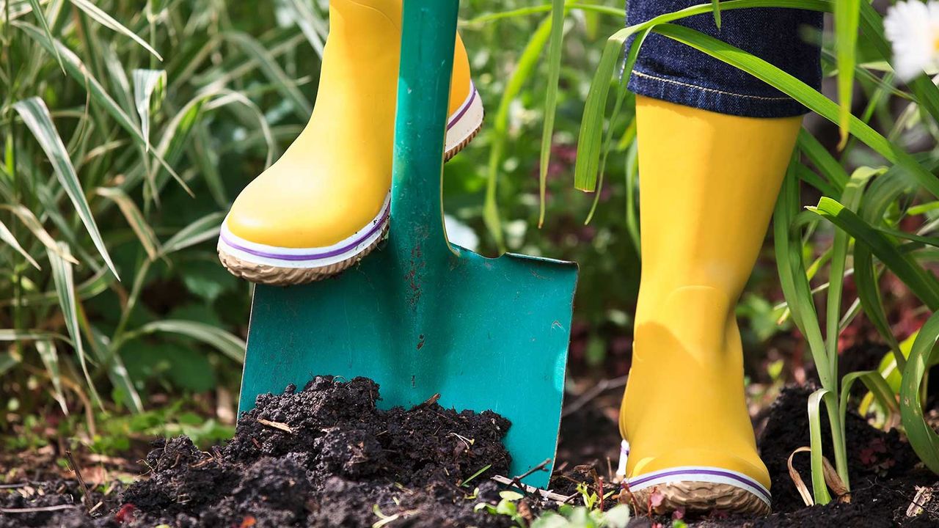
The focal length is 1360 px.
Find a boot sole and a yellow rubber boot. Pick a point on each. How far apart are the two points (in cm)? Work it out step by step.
Boot sole: at (345, 249), depth ≈ 97.6 cm
Yellow rubber boot: at (698, 304), depth ≈ 98.1 cm
Offset in the image plane ≈ 25.6 cm
Depth offset = 98.1 - 97.6 = 0.5 cm
Total distance = √(offset in the image plane² + depth offset²) = √(25.6² + 0.5²) = 25.6 cm
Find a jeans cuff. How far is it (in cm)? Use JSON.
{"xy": [713, 97], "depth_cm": 95.3}
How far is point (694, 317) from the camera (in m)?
0.979
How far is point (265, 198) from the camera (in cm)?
96.8
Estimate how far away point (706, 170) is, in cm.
96.5
